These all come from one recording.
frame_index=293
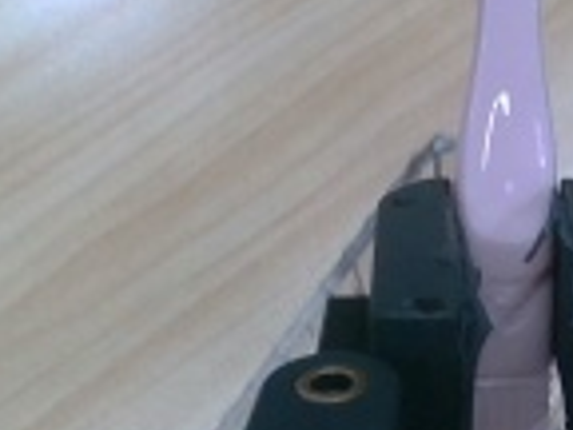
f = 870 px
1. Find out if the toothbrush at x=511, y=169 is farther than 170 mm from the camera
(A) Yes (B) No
(B) No
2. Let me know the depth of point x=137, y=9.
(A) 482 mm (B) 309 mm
(B) 309 mm
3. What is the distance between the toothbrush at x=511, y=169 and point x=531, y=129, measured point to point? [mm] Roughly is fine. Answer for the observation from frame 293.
5 mm
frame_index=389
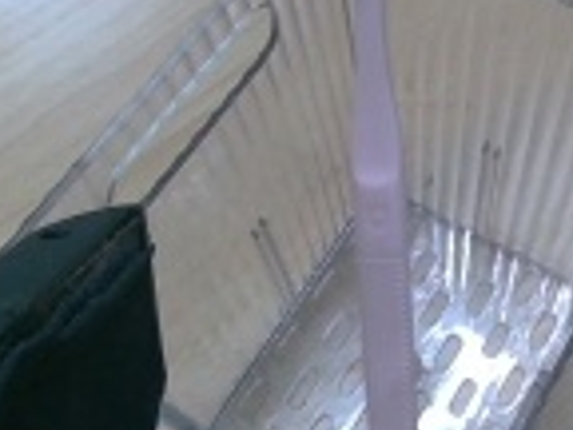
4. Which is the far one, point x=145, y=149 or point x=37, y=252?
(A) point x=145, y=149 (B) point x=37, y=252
(A) point x=145, y=149
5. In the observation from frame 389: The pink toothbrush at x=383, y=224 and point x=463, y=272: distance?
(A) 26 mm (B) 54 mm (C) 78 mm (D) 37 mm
(C) 78 mm
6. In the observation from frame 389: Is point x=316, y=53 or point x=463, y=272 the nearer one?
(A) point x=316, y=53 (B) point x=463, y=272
(A) point x=316, y=53
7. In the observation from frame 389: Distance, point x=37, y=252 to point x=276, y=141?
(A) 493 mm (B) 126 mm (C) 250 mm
(B) 126 mm
